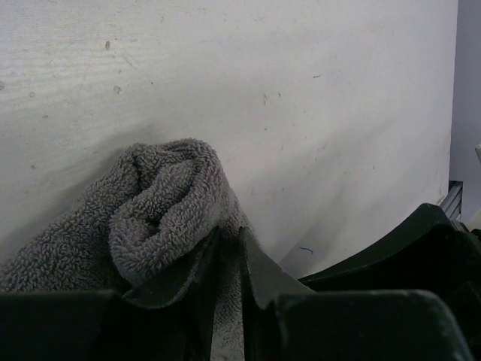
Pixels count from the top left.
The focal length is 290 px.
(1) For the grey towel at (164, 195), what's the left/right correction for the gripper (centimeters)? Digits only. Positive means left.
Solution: +2.5
